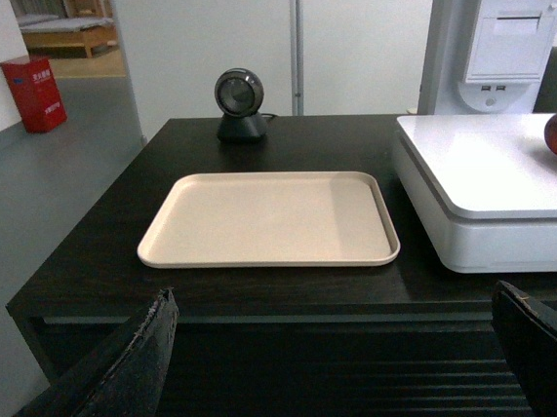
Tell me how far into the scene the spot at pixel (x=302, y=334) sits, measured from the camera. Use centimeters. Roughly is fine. ~40 centimeters.
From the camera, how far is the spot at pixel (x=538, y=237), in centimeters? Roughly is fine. ~36 centimeters.
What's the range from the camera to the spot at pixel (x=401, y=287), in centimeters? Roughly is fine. ~40 centimeters.
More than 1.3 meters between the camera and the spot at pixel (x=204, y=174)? No.
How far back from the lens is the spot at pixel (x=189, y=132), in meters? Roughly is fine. ~0.82 meters.
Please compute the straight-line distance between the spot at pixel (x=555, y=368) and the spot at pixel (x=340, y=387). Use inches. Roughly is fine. ~15 inches.
